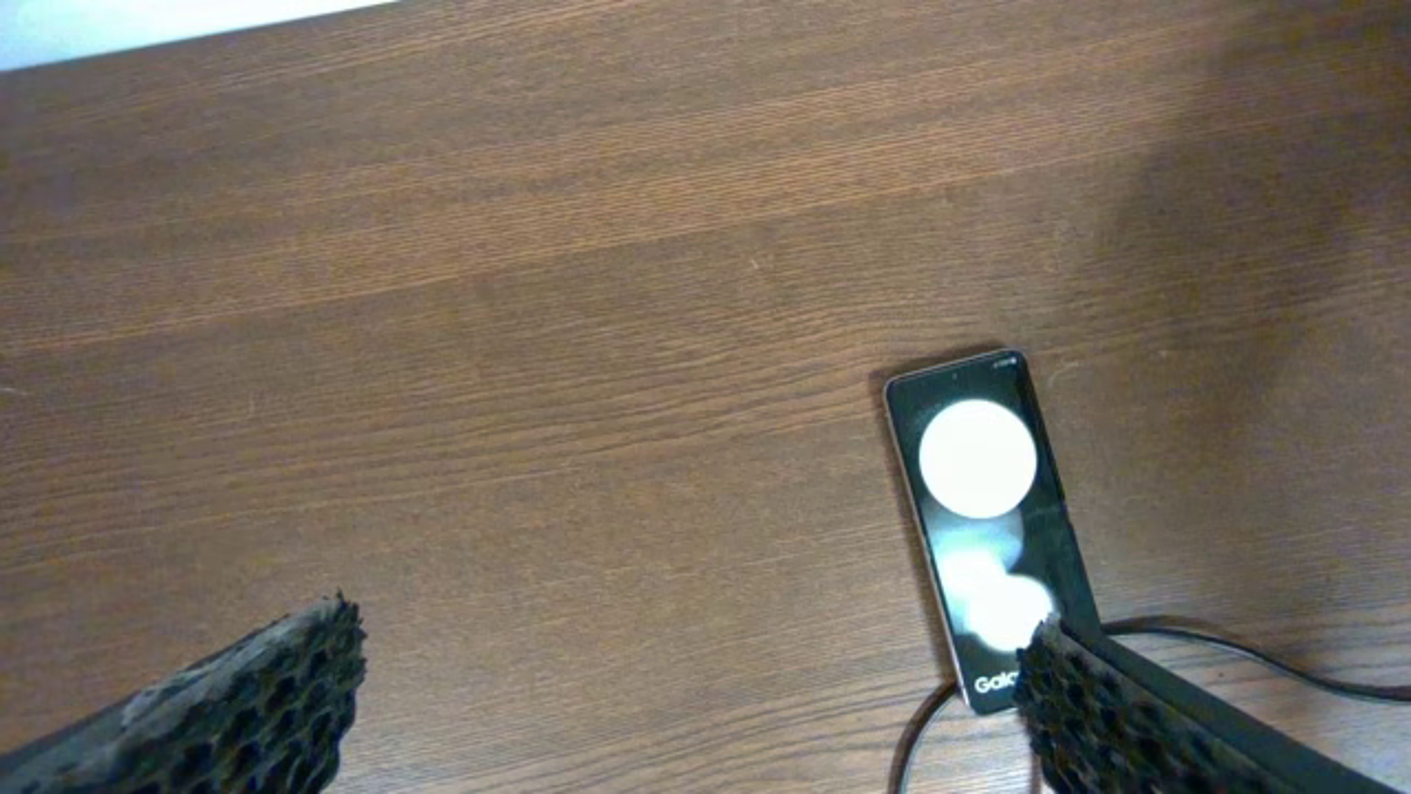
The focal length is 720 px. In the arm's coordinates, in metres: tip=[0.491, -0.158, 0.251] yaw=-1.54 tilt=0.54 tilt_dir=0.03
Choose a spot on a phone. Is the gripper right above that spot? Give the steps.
Phone: at (962, 406)
Going straight down, the gripper lands at: (705, 513)
Gap right in the image ≈ 0.124 m
Gap up in the image ≈ 0.052 m
Image right, in the arm's axes = (cos(yaw), sin(yaw)) = (cos(-1.54), sin(-1.54)) = (0.031, -1.000)
Image up, in the arm's axes = (-sin(yaw), cos(yaw)) = (1.000, 0.031)
Move = gap right × image right + gap up × image up = 0.124 × (0.031, -1.000) + 0.052 × (1.000, 0.031) = (0.056, -0.122) m
Target = tip + move = (0.491, -0.158) + (0.056, -0.122) = (0.547, -0.280) m
Length of the move = √(0.056² + (-0.122)²) = 0.134 m
Lined up (within 0.02 m)? 0.134 ≥ 0.02, so no
